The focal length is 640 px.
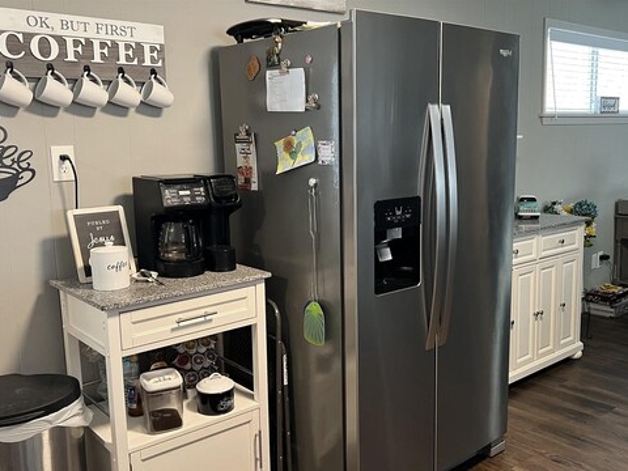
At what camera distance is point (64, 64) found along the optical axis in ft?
7.22

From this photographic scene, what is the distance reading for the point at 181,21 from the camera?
2.49 meters

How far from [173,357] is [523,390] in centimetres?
201

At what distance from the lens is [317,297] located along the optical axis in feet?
7.34

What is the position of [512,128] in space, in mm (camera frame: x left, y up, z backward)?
(-816, 439, -2606)

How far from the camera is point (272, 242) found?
2.39 m

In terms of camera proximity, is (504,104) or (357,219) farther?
(504,104)

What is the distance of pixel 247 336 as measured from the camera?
2.53 m

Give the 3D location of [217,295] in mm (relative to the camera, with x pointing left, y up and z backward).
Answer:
(315, -196, -2107)

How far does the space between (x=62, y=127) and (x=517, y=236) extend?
2.25 m

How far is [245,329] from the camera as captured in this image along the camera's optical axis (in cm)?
252

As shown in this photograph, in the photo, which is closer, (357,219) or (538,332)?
(357,219)

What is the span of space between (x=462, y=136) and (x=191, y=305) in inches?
46.1

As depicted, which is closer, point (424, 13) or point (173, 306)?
point (173, 306)

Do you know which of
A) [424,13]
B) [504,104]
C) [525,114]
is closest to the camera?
[504,104]

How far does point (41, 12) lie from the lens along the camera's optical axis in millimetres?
2130

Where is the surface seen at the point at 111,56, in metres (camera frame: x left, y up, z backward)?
(0.72, 0.64, -2.30)

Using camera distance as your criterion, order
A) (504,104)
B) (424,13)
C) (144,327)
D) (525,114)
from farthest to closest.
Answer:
(525,114)
(424,13)
(504,104)
(144,327)

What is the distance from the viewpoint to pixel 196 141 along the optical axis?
260 cm

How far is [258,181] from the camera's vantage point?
94.7 inches

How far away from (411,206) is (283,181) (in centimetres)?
46

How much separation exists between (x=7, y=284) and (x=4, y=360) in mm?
266

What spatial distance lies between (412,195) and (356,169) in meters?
0.27
